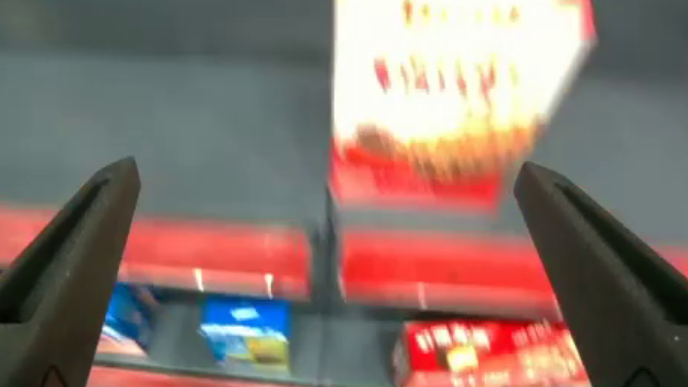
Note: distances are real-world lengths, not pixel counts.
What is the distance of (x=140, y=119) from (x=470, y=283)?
0.229 meters

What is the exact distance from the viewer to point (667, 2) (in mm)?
397

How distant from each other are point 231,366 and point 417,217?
41.1 centimetres

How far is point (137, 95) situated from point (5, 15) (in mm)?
151

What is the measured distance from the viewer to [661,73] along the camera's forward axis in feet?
1.151

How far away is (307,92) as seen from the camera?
329 mm

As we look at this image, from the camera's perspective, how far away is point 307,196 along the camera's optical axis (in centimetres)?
28.3

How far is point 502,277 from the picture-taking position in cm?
28.3

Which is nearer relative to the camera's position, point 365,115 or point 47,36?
point 365,115

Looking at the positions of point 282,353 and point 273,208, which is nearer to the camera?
point 273,208

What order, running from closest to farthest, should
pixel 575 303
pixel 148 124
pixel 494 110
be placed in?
pixel 575 303 → pixel 494 110 → pixel 148 124

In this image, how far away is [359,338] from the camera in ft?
2.056

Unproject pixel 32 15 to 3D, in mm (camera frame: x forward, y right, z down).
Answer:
(360, -245, -140)

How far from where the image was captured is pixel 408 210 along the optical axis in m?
0.280

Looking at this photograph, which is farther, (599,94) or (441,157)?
(599,94)

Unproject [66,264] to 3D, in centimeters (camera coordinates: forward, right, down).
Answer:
(8.1, -4.8, 1.2)

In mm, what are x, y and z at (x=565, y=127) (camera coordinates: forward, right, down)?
(320, 137, -41)

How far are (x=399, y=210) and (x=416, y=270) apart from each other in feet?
0.115

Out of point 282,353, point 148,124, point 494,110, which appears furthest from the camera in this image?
point 282,353

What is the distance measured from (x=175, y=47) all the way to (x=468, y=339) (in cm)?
40.5

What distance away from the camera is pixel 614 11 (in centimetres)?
38.7

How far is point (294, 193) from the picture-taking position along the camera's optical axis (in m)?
0.284

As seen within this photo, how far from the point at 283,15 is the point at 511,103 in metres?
0.215
